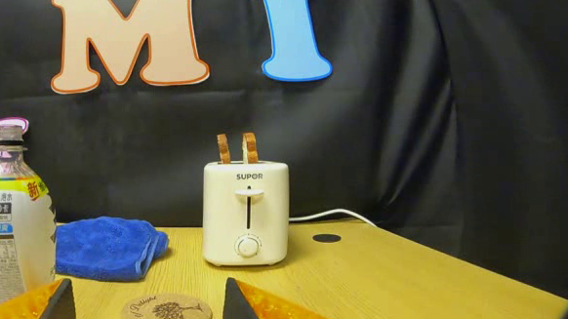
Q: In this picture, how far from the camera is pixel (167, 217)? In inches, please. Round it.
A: Around 26 inches.
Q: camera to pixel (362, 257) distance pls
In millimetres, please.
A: It's about 499 millimetres away.
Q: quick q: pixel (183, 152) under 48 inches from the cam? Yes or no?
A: yes
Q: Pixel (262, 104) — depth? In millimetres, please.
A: Roughly 691 millimetres.
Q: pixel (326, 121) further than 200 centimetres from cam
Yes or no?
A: no
